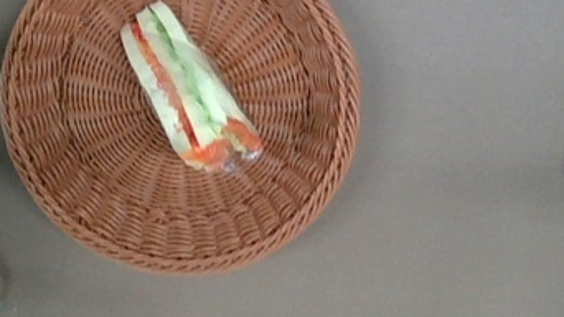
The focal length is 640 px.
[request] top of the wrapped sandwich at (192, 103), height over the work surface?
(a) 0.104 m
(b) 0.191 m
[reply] (a)
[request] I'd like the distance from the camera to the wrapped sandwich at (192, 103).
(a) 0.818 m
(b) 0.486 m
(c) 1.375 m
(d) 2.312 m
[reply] (b)
